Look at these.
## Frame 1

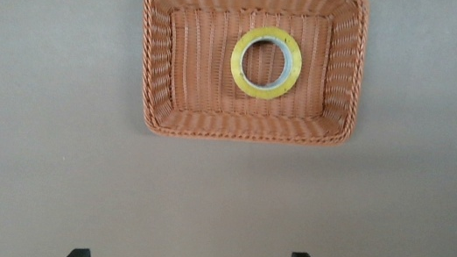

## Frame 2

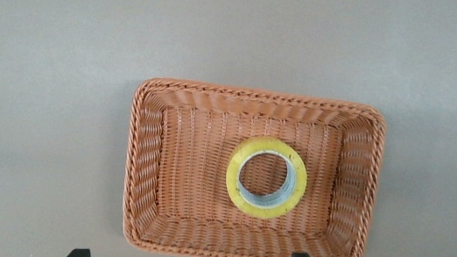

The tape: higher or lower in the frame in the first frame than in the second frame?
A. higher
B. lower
A
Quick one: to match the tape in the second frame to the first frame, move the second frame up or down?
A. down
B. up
B
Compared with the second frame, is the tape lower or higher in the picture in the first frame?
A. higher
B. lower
A
